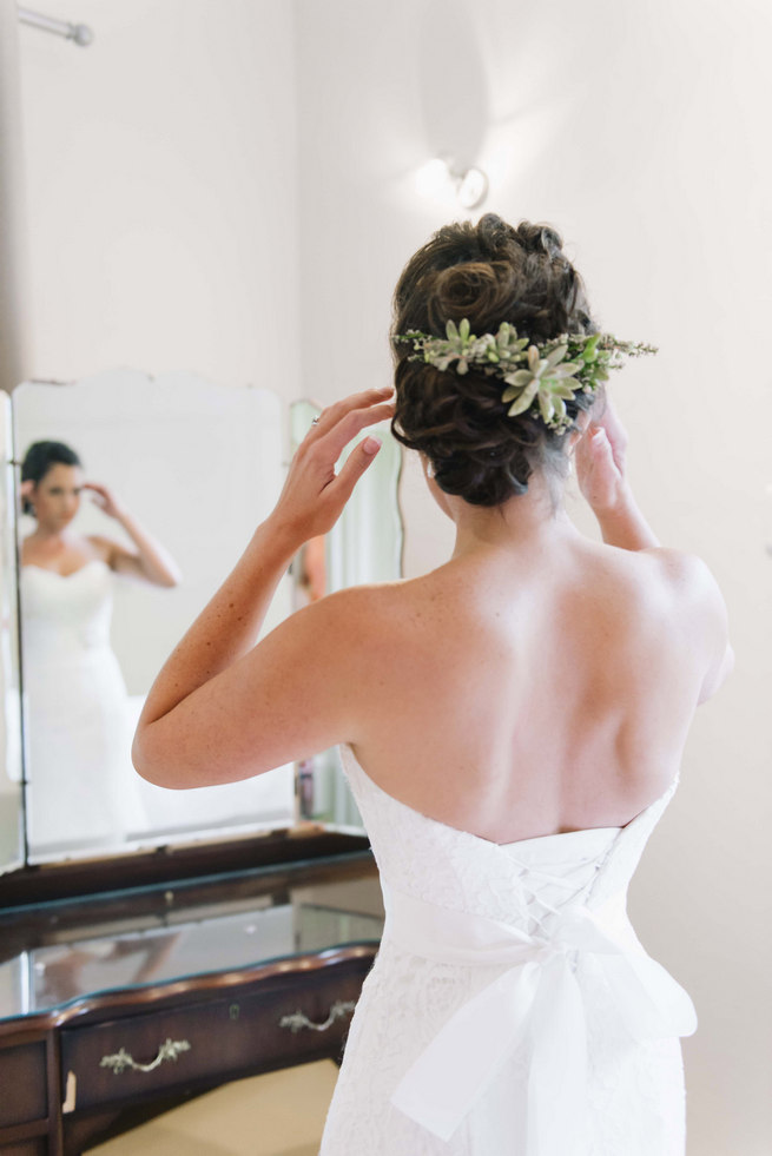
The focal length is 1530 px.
The distance from the camera to the succulent hair piece at pixel (529, 364) is 1.29 meters.
Of the dress ribbon tie at pixel (528, 1012) and the mirror at pixel (123, 618), the camera is farther from the mirror.
The depth at the bride at pixel (481, 724) is 1.32 meters.
Looking at pixel (459, 659) and pixel (727, 405), the one further back is pixel (727, 405).
